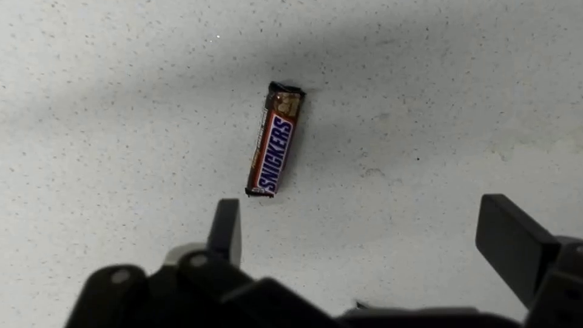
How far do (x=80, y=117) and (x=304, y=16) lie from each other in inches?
8.24

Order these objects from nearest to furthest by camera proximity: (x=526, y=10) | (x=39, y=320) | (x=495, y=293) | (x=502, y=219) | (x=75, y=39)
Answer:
(x=502, y=219), (x=75, y=39), (x=526, y=10), (x=39, y=320), (x=495, y=293)

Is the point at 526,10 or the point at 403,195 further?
the point at 403,195

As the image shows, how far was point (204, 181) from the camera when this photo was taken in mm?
427

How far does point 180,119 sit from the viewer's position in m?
0.395

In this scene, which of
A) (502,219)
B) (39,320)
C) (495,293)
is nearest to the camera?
(502,219)

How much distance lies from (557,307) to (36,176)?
0.418m

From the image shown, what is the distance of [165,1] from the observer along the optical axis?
1.145ft

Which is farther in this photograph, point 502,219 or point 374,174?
point 374,174

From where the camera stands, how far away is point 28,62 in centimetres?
35.2

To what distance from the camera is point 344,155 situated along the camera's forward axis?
44.1 cm

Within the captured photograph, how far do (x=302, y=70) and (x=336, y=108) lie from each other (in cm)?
5.0

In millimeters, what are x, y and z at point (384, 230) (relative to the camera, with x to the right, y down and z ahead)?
(102, 74, 493)

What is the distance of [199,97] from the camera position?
0.389m

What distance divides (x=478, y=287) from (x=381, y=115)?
0.279 meters

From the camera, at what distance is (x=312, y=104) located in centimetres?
41.0

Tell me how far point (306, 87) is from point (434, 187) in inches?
7.16

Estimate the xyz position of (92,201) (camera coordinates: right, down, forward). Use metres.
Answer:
(-0.189, 0.036, 0.416)

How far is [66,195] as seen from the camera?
0.409 metres

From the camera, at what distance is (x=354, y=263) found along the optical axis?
1.662ft

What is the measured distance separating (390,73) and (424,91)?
0.134 ft

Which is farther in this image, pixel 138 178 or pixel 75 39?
pixel 138 178

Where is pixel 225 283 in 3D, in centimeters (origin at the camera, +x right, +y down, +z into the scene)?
(-1.6, 2.8, 10.5)
